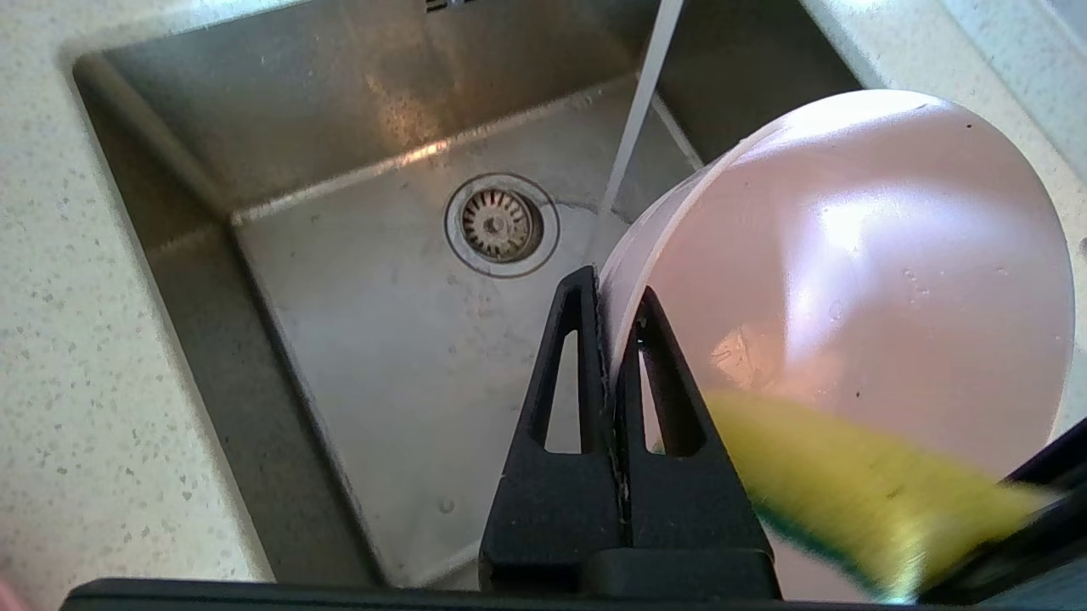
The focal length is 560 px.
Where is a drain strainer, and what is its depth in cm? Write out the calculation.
Location: (499, 213)
Endpoints: (446, 225), (557, 225)
Size in pixels = 557 - 446 = 111 px
True size: about 11.3 cm
Distance from the camera = focal length * true size / size in pixels = 560 * 11.3 / 111 = 57.0 cm
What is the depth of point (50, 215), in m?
0.276
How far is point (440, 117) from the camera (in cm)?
49.9
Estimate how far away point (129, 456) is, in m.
0.248
